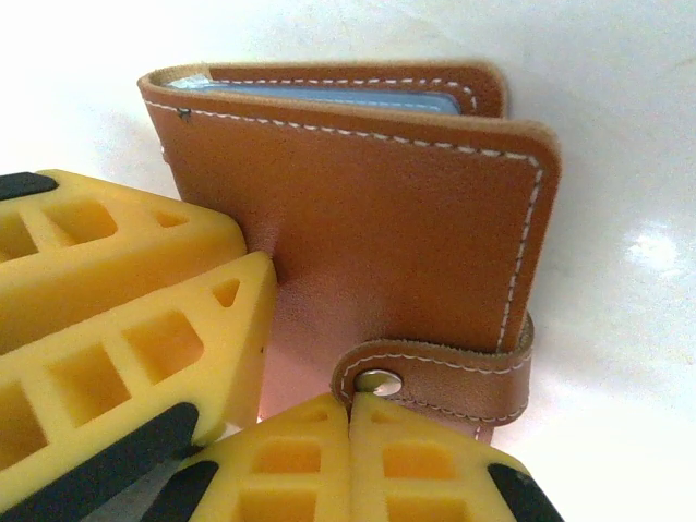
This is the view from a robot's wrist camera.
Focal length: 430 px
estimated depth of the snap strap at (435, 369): 8 centimetres
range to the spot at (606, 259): 7 centimetres
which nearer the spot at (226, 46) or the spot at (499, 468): The spot at (499, 468)
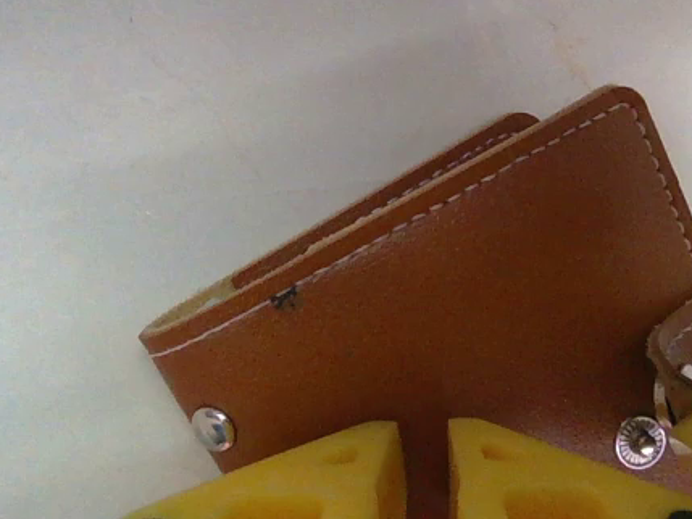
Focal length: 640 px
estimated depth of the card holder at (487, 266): 9 centimetres
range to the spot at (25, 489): 9 centimetres
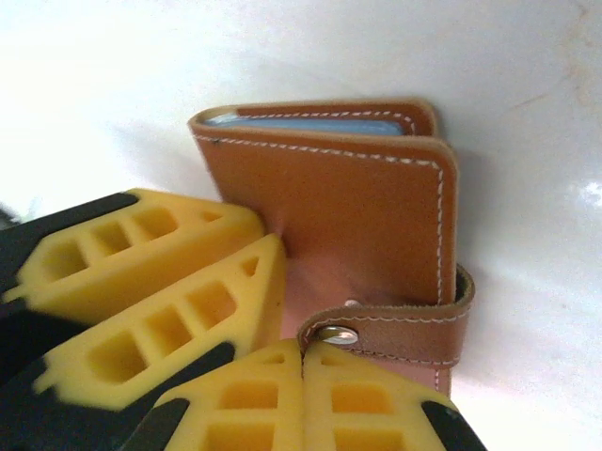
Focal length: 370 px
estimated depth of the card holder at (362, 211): 8 centimetres
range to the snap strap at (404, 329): 8 centimetres
